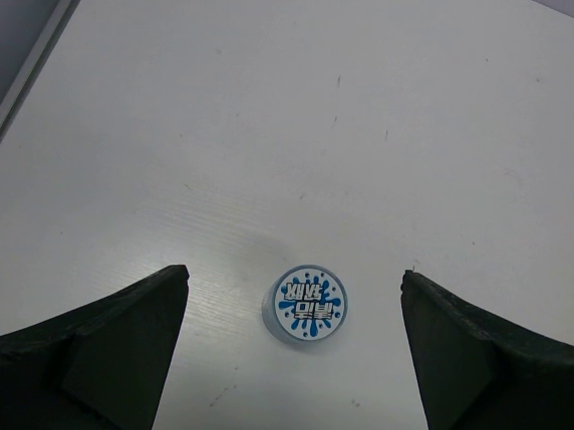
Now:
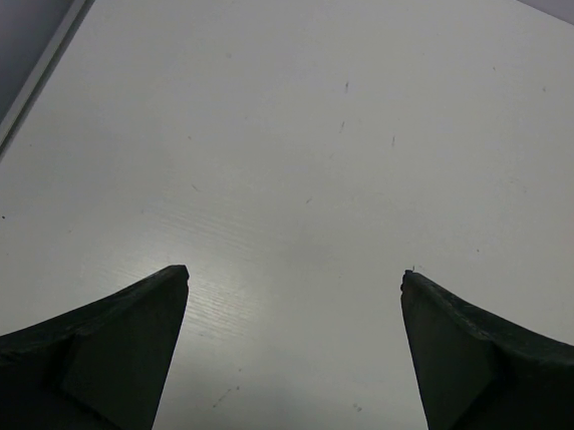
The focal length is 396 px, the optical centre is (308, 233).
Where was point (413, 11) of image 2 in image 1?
[405, 5]
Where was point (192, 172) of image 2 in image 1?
[184, 171]
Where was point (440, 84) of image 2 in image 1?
[432, 78]
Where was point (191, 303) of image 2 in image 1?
[188, 302]
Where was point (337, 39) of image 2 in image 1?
[328, 34]
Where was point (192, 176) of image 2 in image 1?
[184, 175]
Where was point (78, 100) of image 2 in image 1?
[67, 100]
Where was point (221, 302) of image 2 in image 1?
[216, 300]
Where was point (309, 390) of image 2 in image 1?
[307, 387]
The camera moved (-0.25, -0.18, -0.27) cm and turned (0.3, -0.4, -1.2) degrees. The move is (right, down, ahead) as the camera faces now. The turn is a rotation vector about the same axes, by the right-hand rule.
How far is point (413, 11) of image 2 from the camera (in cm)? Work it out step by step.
Match in image 1: (405, 5)
Lens distortion: small
Without the rotation = (405, 5) rotated by (-0.3, 0.4, 1.2) degrees = (412, 9)
Disparity in y = 9 - 11 = -2 px, too small to triangulate
Depth: about 53.1 cm
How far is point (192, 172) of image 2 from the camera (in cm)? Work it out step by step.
Match in image 1: (184, 171)
Lens distortion: small
Without the rotation = (184, 171) rotated by (-0.3, 0.4, 1.2) degrees = (188, 171)
Disparity in x = 188 - 192 = -4 px, too small to triangulate
Depth: about 40.1 cm
